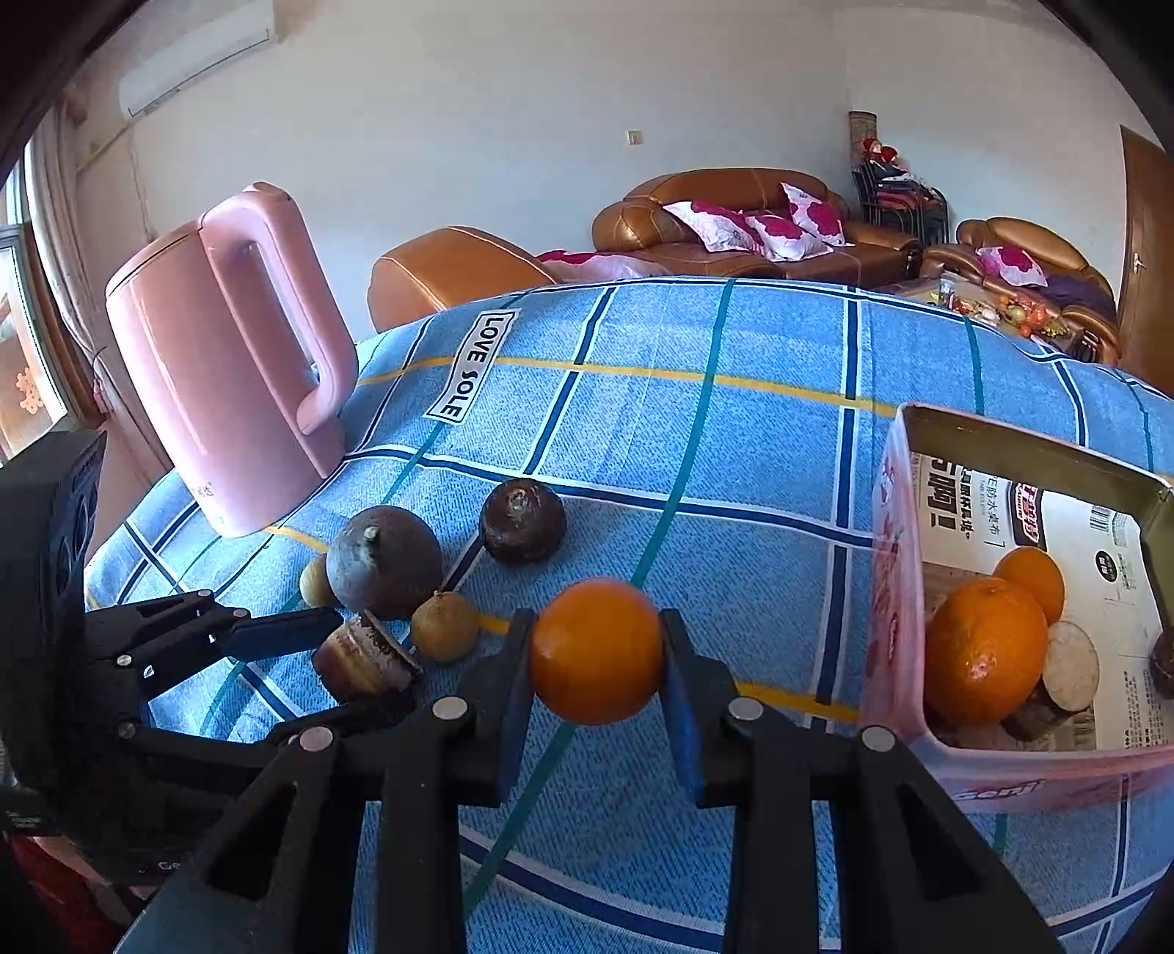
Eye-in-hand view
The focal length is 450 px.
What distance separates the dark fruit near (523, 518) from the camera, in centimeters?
18.5 centimeters
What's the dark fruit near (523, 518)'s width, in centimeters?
3.7 centimeters
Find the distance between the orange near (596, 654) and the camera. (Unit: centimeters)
9.6 centimeters
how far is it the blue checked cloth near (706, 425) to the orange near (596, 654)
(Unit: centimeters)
15.6 centimeters
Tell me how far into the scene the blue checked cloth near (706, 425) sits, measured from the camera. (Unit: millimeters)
221 millimeters
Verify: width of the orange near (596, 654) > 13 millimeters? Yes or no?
yes
